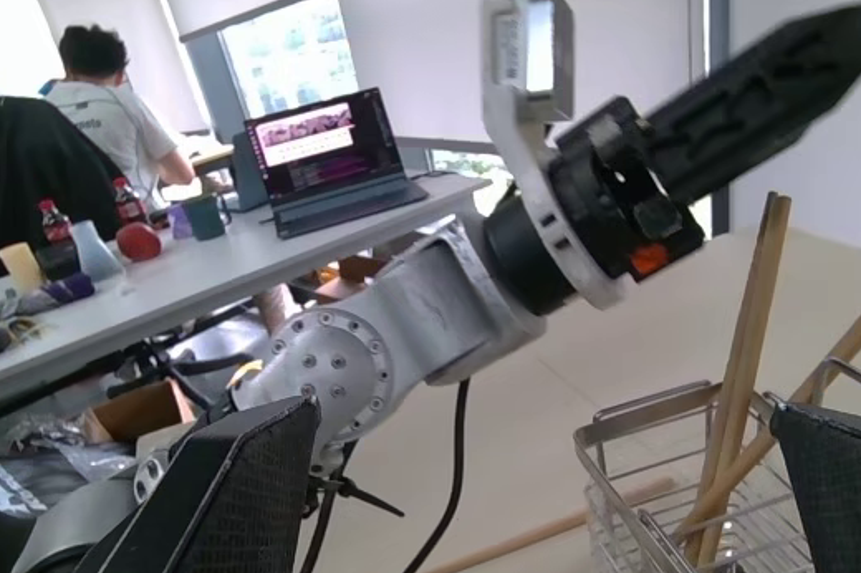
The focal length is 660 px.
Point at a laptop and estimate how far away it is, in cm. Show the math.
Position in the image: (330, 163)
Opposite edges: (263, 181), (397, 142)
Size in the image = √((397 - 263)² + (181 - 142)²) = 140 px
Real size ≈ 31.0 cm
Depth = focal length × real size / size in the image = 660 × 31.0 / 140 = 146.1 cm
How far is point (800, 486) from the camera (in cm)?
9.4
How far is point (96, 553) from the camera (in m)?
0.060
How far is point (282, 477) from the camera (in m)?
0.088
